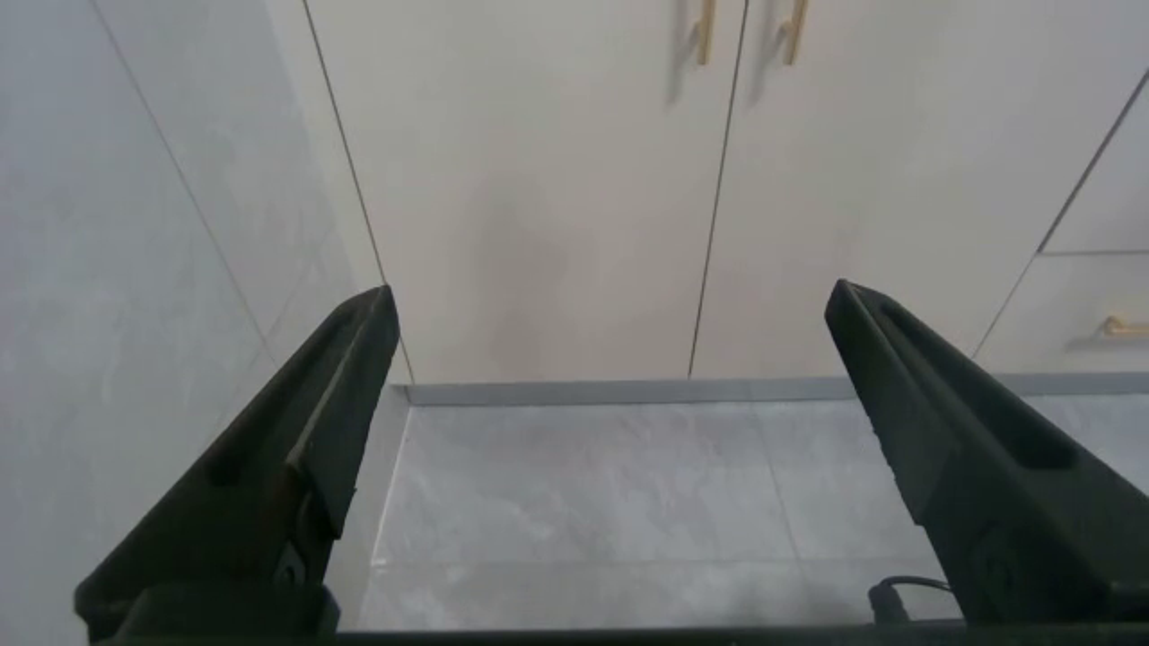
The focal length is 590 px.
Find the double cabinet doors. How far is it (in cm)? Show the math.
Pixel: (537, 180)
Opposite edges: (363, 192), (1070, 192)
Size in pixels = 1070 − 363 = 707 px
Real size ≈ 79.9 cm
Depth = focal length × real size / size in pixels = 590 × 79.9 / 707 = 66.7 cm
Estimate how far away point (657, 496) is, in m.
0.828
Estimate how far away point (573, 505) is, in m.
0.817
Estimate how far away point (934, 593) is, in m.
0.720
